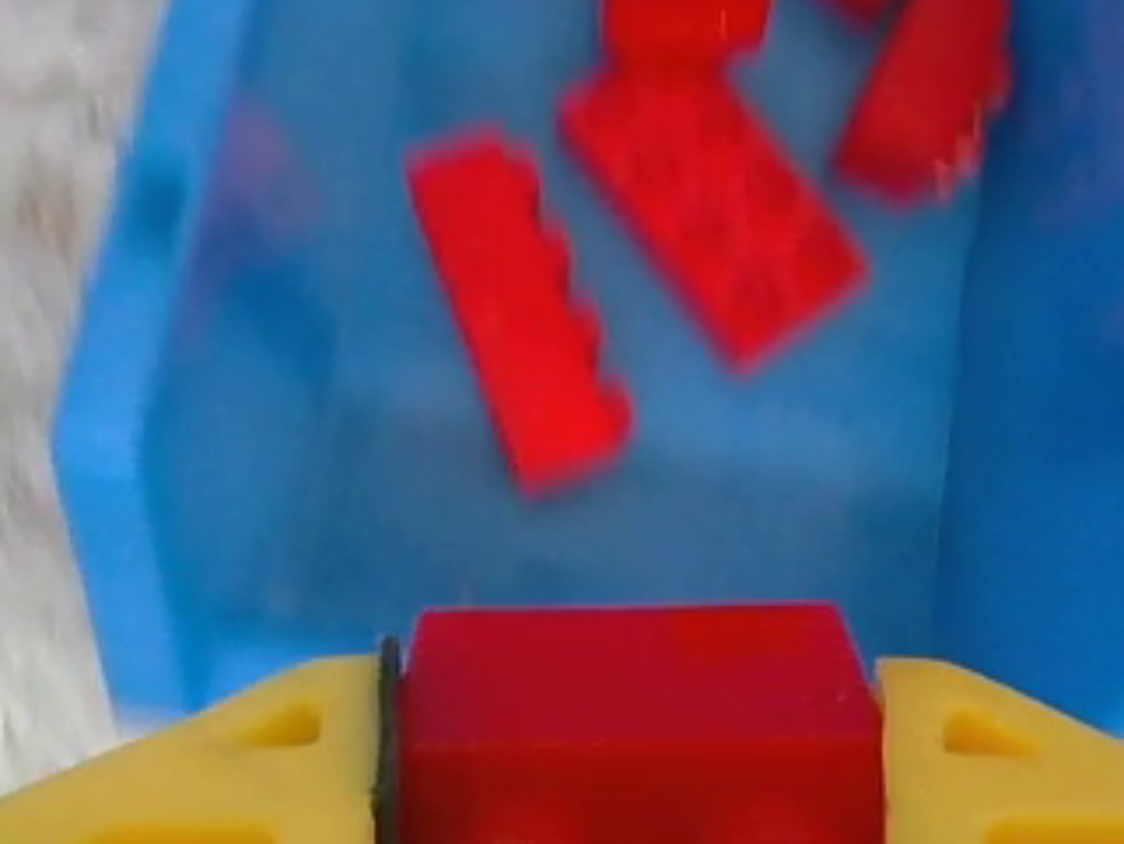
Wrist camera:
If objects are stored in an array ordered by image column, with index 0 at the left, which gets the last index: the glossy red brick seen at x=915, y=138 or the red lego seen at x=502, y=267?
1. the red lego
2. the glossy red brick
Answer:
2.
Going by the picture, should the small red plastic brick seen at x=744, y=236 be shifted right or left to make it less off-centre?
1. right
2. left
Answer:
2.
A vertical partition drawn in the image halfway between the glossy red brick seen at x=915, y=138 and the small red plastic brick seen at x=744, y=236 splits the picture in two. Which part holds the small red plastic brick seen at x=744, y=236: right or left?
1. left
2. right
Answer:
1.
